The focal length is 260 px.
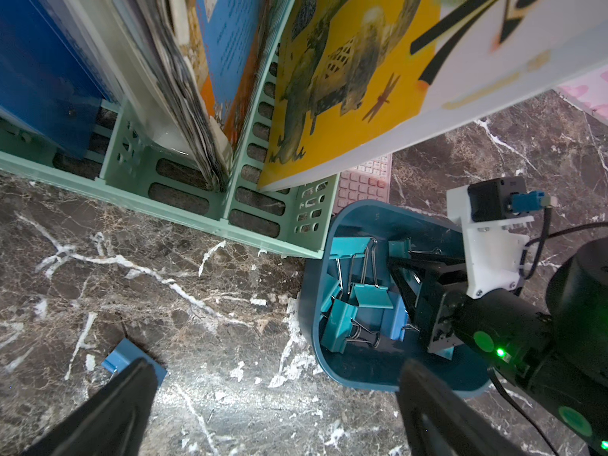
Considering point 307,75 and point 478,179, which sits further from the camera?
point 478,179

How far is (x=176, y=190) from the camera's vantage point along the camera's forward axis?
9.54 inches

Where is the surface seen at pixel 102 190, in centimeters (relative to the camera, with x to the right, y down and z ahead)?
(-12.8, -2.2, 14.8)

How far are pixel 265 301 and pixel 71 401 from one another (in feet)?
0.62

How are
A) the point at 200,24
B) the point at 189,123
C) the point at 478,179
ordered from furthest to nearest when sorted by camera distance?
the point at 478,179
the point at 189,123
the point at 200,24

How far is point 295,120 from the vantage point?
23.3cm

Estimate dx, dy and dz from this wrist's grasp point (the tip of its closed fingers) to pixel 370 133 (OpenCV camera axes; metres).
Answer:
(0.046, -0.097, 0.046)

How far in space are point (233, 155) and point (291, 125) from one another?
2.68 inches

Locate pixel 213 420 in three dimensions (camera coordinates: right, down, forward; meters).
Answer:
(-0.092, 0.181, 0.247)

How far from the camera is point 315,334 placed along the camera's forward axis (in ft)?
0.76

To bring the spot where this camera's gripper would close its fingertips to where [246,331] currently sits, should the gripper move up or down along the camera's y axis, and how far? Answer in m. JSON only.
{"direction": "down", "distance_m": 0.053}

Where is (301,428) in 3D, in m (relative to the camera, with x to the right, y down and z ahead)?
(-0.004, 0.209, 0.285)

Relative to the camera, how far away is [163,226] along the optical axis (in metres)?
0.24

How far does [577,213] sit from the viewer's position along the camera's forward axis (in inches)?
20.41

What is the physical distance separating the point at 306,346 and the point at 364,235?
0.14 metres

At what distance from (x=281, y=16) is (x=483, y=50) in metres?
0.13

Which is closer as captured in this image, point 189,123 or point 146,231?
point 189,123

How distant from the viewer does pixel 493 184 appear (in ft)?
0.72

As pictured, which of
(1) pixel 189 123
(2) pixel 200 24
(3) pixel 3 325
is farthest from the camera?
(3) pixel 3 325

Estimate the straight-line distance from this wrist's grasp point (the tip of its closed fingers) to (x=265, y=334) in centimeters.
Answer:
19.1

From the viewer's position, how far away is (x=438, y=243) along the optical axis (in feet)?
1.13

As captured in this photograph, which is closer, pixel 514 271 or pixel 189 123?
pixel 189 123

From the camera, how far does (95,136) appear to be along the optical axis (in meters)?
0.22

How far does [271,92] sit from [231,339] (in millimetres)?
259

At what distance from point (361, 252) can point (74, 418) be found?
0.29 meters

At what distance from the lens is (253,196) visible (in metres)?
0.28

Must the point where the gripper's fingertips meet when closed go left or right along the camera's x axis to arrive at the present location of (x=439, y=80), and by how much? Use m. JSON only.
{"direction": "right", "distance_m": 0.066}
